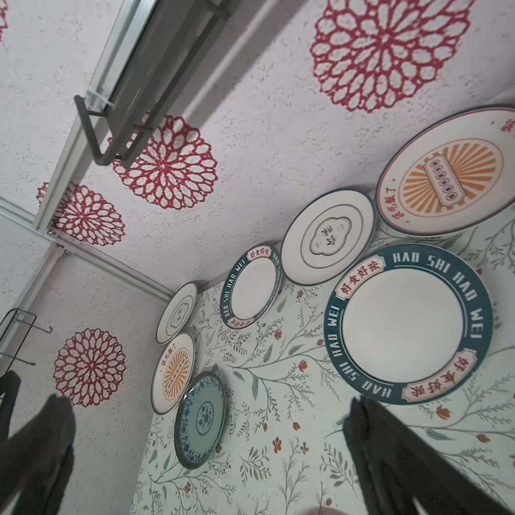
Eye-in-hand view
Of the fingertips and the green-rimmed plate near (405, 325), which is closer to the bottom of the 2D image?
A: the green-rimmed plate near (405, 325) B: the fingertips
B
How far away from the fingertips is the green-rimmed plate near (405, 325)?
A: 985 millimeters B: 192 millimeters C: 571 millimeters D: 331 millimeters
D
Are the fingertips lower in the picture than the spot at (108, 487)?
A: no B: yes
A
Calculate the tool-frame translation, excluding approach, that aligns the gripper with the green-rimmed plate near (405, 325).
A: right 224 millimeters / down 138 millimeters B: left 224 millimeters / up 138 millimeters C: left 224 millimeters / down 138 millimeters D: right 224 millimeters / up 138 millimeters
A
